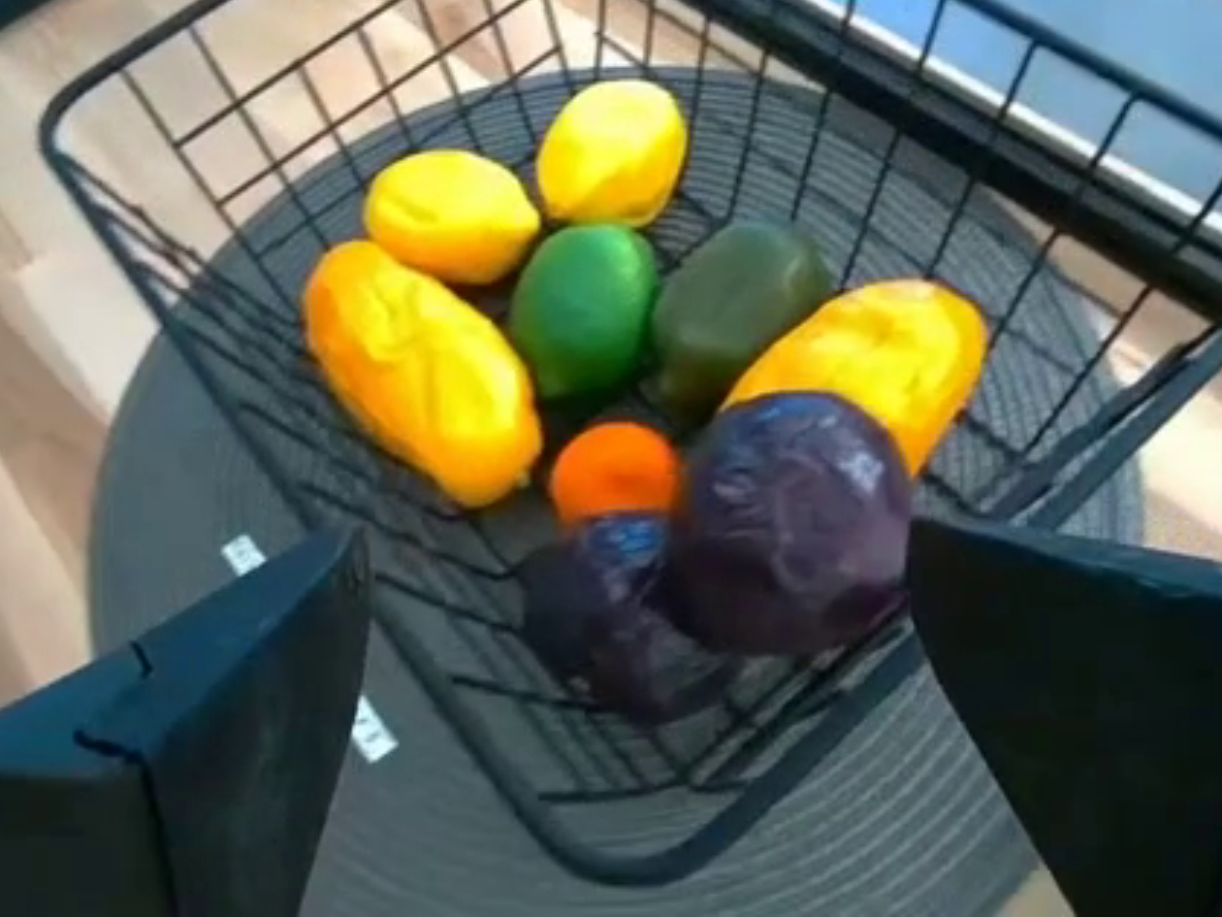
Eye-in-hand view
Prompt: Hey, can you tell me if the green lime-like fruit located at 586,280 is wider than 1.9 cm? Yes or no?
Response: Yes.

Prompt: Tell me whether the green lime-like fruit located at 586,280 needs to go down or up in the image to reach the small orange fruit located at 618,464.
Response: Down.

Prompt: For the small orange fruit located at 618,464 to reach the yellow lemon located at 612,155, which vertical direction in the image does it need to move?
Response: Up.

